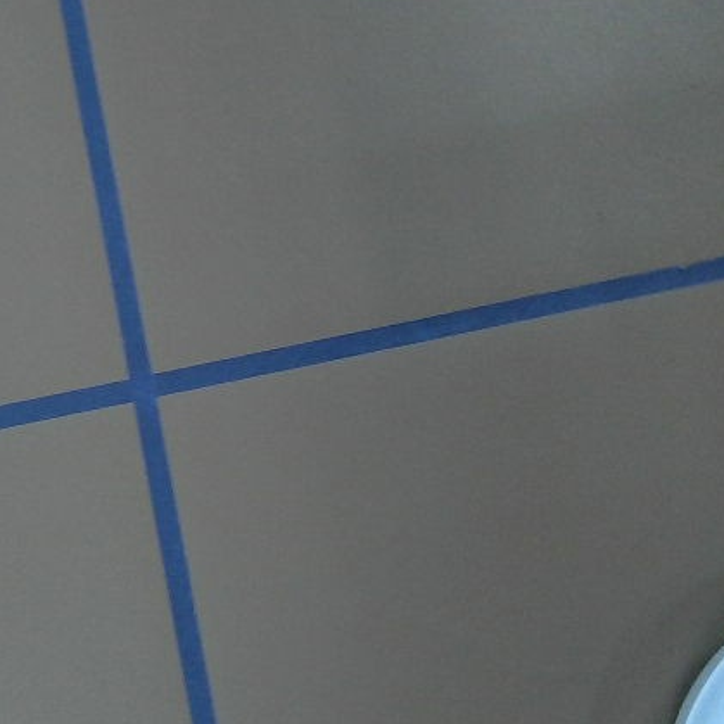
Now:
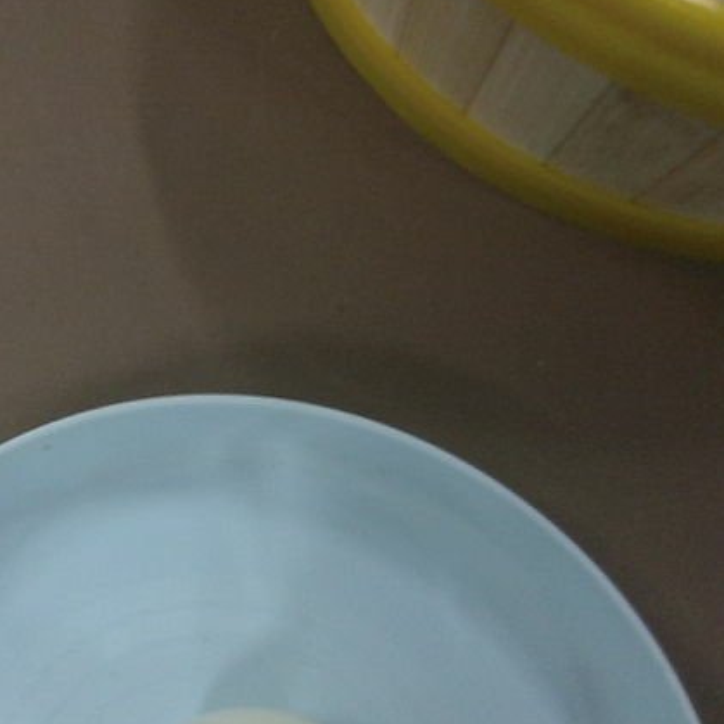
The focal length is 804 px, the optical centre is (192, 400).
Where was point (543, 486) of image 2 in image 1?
out of view
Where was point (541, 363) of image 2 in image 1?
out of view
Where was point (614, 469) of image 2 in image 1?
out of view
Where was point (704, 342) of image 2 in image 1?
out of view
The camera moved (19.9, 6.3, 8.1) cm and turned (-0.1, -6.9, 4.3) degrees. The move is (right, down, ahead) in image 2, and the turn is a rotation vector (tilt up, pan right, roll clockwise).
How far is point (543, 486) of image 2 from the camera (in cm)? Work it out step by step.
Match in image 1: out of view, so can't triangulate
Depth by eye ≈ 18.3 cm
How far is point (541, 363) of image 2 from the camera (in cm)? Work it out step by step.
Match in image 1: out of view, so can't triangulate
Depth by eye ≈ 18.5 cm
